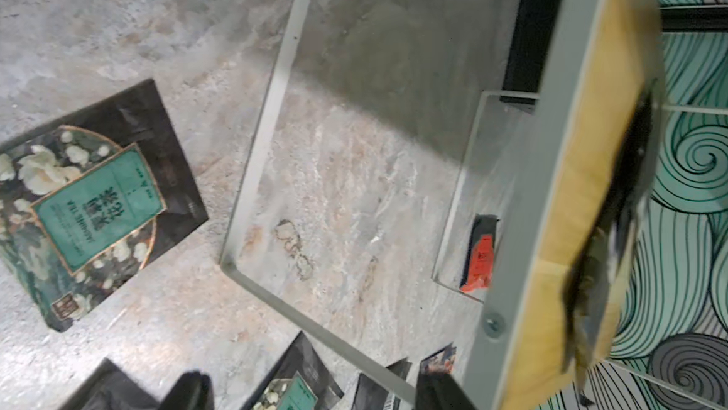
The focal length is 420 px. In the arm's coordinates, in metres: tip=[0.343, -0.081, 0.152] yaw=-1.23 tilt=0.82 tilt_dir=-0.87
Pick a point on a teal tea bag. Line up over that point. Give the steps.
Teal tea bag: pixel (75, 205)
Spot straight below the gripper: (96, 225)
Offset right in the image ≈ -0.008 m
Offset up in the image ≈ 0.011 m
Image right, in the arm's axes = (cos(yaw), sin(yaw)) = (cos(-1.23), sin(-1.23)) = (0.334, -0.942)
Image up, in the arm's axes = (-sin(yaw), cos(yaw)) = (0.942, 0.334)
Move = offset right × image right + offset up × image up = -0.008 × (0.334, -0.942) + 0.011 × (0.942, 0.334) = (0.008, 0.011) m
Target = tip + move = (0.343, -0.081) + (0.008, 0.011) = (0.351, -0.070) m
Distance to move = √(0.008² + 0.011²) = 0.014 m
Lined up already (within 0.02 m)? 0.014 < 0.02, so yes
